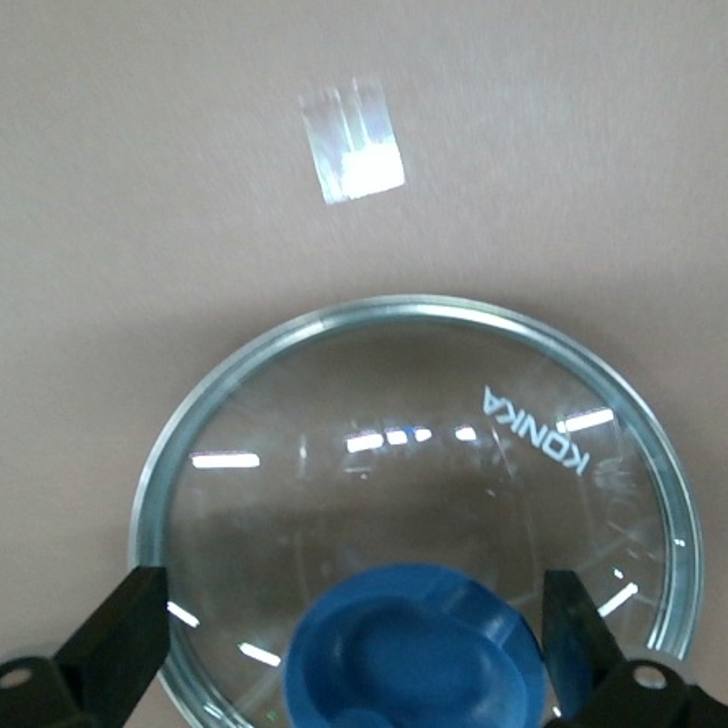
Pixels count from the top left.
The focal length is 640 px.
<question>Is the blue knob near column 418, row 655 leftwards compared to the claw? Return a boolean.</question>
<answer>False</answer>
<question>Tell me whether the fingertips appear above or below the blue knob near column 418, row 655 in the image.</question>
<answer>Above</answer>
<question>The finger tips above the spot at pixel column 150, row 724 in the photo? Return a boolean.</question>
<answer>True</answer>
